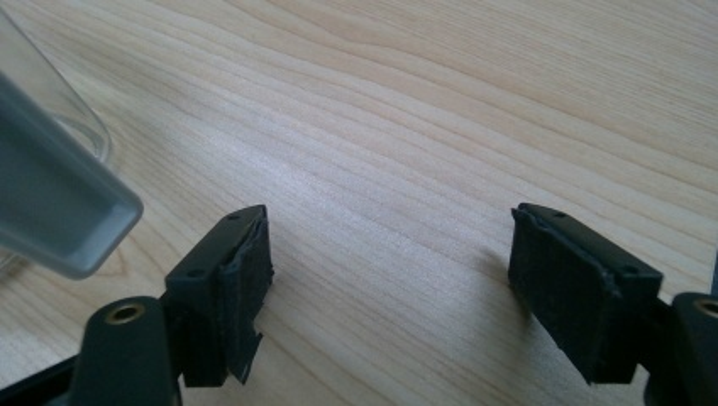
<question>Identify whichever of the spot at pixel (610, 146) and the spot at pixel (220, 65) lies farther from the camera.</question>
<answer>the spot at pixel (220, 65)</answer>
